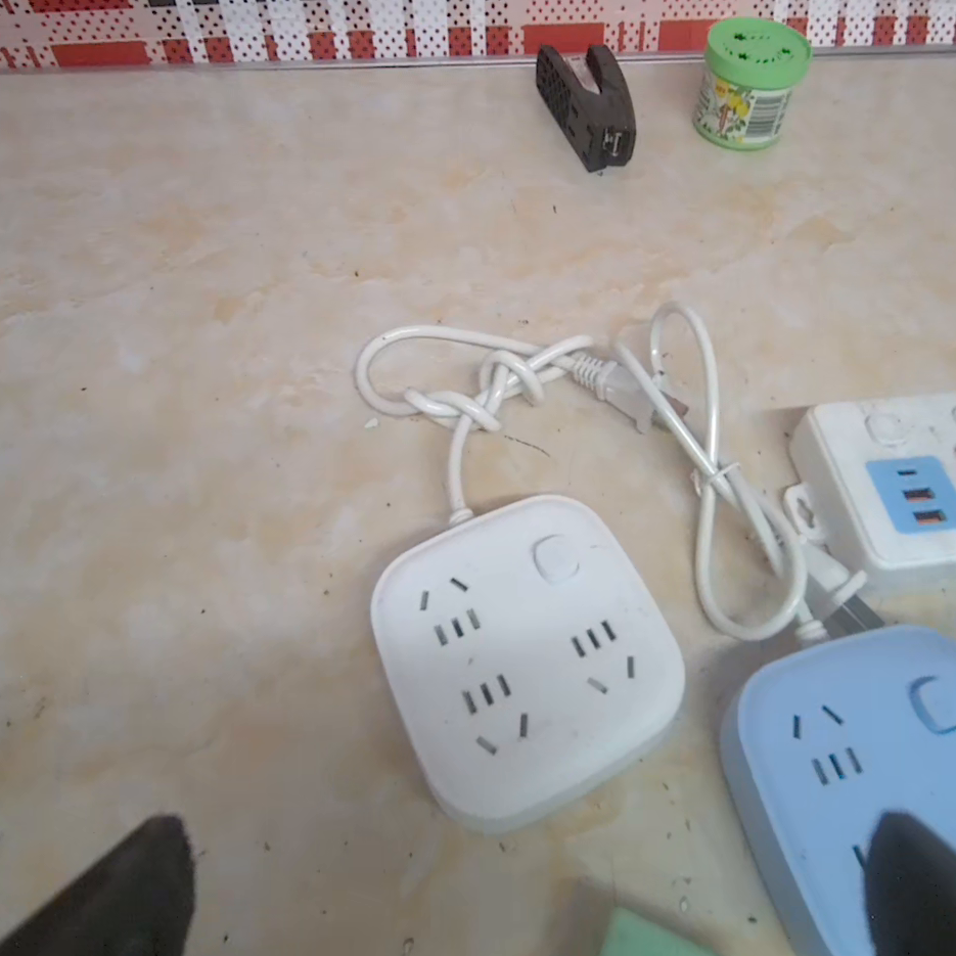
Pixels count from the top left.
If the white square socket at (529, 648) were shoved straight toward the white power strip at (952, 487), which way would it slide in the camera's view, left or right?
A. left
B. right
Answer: B
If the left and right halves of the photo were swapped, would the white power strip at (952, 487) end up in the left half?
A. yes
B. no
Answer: A
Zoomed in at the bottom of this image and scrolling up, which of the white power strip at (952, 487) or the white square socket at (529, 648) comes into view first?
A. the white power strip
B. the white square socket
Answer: B
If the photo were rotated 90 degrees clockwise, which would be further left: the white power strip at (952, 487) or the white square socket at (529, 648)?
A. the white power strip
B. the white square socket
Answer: B
